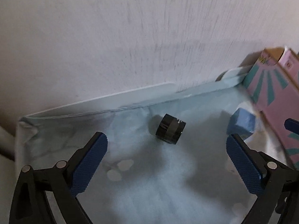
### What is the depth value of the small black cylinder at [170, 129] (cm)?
19.5 centimeters

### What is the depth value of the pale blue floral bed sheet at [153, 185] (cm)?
17.2 centimeters

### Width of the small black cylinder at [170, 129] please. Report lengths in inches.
1.3 inches

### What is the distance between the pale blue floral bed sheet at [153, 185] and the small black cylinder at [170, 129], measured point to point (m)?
0.082 meters

